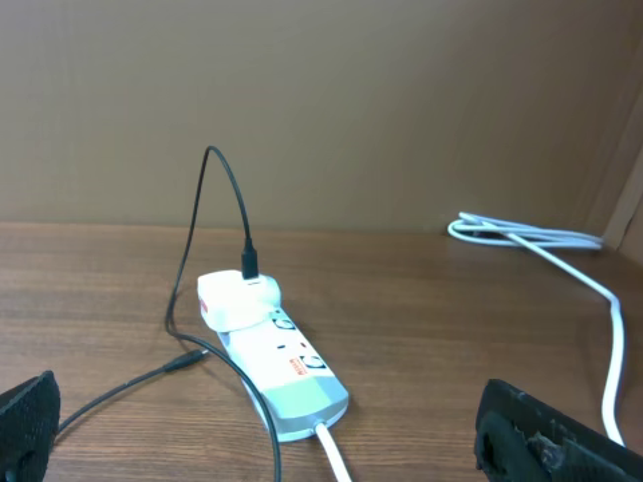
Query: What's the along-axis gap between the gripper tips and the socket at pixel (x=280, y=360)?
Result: 202 mm
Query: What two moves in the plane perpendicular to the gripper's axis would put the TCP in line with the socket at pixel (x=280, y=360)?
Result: 8 mm right, 159 mm down
